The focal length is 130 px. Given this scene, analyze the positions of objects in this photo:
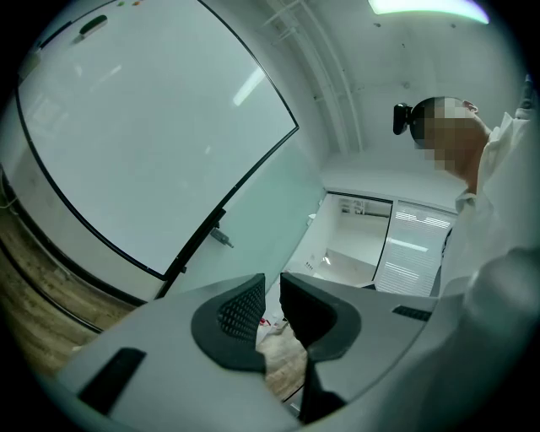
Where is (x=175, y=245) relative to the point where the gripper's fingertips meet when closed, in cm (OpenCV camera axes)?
(-33.6, 5.8, 25.7)

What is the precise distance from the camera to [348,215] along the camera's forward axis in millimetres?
3342

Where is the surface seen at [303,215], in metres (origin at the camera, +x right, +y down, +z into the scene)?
(0.399, 0.042, 1.607)

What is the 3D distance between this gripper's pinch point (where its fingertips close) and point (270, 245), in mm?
1340

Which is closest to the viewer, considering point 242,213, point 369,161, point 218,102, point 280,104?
point 218,102

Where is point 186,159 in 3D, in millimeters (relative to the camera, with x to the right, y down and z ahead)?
(-278, -174, 356)

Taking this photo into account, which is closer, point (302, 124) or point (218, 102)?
point (218, 102)

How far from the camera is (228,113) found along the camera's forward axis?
403 mm

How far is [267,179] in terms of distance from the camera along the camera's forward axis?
4.294 feet

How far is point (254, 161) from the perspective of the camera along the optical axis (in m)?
0.514

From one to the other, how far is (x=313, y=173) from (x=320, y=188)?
0.243m

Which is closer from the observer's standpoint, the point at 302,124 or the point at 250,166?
the point at 250,166

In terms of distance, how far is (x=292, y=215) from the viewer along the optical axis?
4.961ft

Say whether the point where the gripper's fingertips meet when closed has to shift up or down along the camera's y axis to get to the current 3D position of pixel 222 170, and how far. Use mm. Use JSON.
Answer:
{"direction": "up", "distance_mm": 208}

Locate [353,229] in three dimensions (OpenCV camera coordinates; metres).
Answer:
(2.153, 0.470, 3.062)

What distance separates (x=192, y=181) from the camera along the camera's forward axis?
0.381 metres

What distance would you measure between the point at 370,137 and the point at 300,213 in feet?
6.114

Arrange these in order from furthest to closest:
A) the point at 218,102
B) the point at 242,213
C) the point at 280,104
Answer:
the point at 242,213 → the point at 280,104 → the point at 218,102

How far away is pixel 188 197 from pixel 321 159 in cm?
218.2

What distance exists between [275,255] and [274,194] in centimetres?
70.8

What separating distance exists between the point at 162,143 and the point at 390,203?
6.547 ft

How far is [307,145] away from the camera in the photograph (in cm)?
173.8

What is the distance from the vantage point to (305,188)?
1.581m

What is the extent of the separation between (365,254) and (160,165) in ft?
11.906

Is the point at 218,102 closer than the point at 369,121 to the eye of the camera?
Yes

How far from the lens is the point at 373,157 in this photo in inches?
65.28

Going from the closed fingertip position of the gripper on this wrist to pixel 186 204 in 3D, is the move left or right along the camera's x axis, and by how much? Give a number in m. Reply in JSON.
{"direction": "left", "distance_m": 0.293}
